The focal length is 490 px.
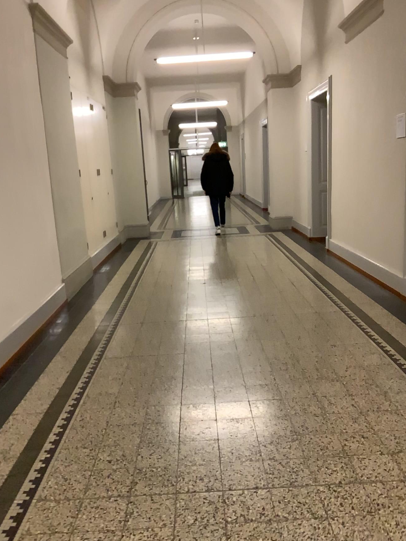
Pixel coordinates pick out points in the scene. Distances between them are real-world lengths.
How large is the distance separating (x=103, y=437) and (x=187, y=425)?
44 centimetres

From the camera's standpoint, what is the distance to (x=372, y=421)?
2622mm

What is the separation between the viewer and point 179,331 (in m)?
4.19

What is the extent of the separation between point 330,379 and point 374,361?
43 cm

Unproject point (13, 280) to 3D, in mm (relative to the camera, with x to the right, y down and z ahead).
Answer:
(-1514, 76, 3931)

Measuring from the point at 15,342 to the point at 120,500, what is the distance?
194cm

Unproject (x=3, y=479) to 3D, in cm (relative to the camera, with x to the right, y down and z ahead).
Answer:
(-91, 95, 228)

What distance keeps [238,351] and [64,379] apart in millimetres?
1240

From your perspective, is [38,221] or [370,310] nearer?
[370,310]

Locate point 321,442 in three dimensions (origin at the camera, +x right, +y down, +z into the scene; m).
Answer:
(0.58, 0.84, 2.46)

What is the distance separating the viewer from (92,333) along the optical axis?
4.17 metres

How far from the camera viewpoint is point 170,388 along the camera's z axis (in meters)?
3.15

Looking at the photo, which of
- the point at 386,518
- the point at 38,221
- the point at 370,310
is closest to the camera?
the point at 386,518

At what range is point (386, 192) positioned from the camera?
4.97 meters

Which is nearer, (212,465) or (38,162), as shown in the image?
(212,465)

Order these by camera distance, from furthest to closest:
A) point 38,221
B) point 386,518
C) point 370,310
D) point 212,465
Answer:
point 38,221, point 370,310, point 212,465, point 386,518

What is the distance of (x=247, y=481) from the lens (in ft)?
7.24

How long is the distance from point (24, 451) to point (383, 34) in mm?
4795

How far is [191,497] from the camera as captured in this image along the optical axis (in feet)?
6.92

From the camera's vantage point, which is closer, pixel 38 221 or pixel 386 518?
pixel 386 518

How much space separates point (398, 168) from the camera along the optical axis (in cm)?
470

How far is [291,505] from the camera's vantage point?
2.03 metres

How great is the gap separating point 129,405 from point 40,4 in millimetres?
4175
